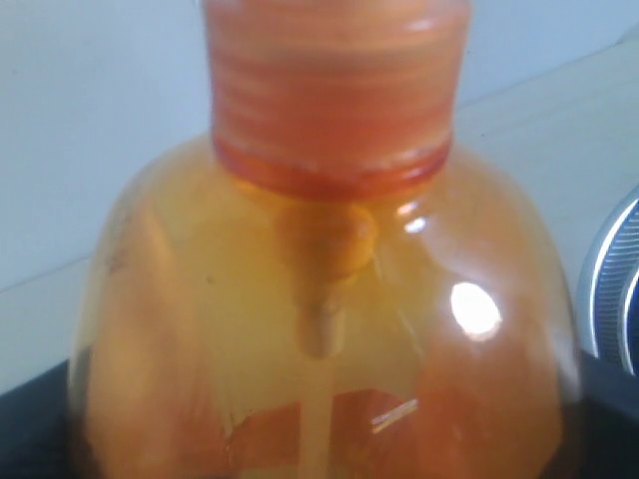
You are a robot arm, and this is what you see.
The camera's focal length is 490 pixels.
Camera-to-spot at [180, 18] range?
Answer:
25.9 cm
Guess how far the spot at [516, 62] is from the lens.
Answer:
40.4 cm
is the spot at [621, 164] more distant from the lens than the spot at [492, 54]
Answer:
no
the depth at the spot at [620, 37]?
Answer:
39.4 cm
Which sits in front relative to the camera, the spot at [580, 238] or the spot at [29, 266]?
Answer:
the spot at [580, 238]
